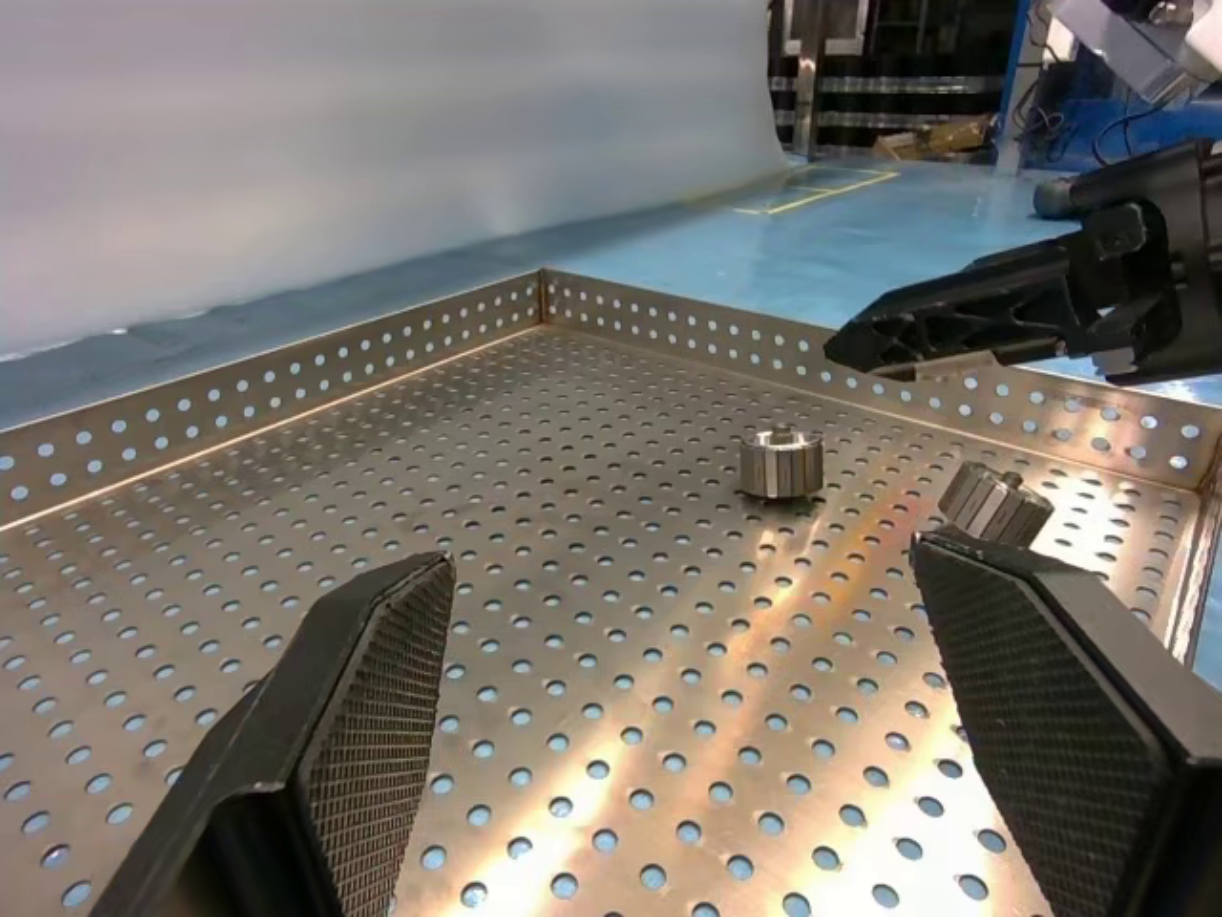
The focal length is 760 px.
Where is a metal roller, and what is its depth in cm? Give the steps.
Position in the image: (783, 457)
Endpoints: (741, 460), (821, 460)
Apparent span = 821 - 741 = 80 px
Real span: about 3.3 cm
Distance from the camera = focal length * real span / apparent span = 760 * 3.3 / 80 = 31.4 cm
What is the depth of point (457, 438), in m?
0.36
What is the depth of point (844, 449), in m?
0.35
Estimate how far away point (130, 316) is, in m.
0.51
